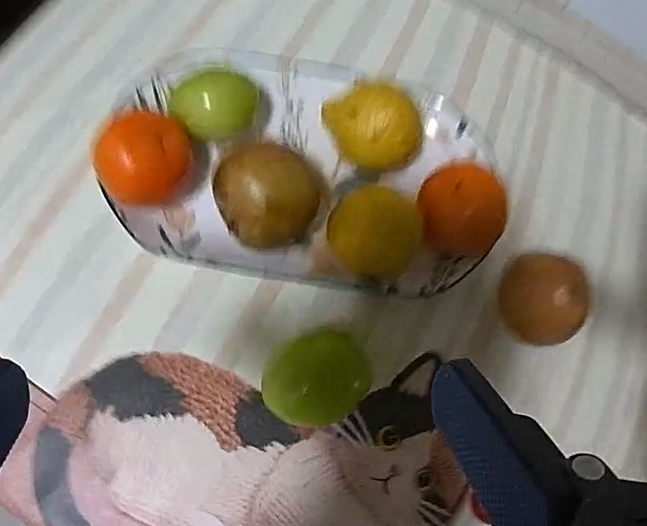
distance from camera to the point at [595, 56]?
Options: 57.9 cm | 83.3 cm | 40.3 cm
40.3 cm
Find the real distance, not the image one, between the point at [636, 349] and the point at [27, 162].
Options: 50.8 cm | 187.2 cm | 359.3 cm | 97.5 cm
50.8 cm
Not the pixel distance, the real one: how far is the point at [411, 269] from the point at [366, 424]?
Options: 6.5 cm | 10.2 cm
10.2 cm
How far does the camera sit from the point at [387, 317]?
Options: 60.7 cm | 32.4 cm
32.4 cm
Give the 3D distance separating the point at [387, 317] and the point at [595, 56].
Options: 33.5 cm | 16.5 cm | 67.9 cm | 8.2 cm
33.5 cm
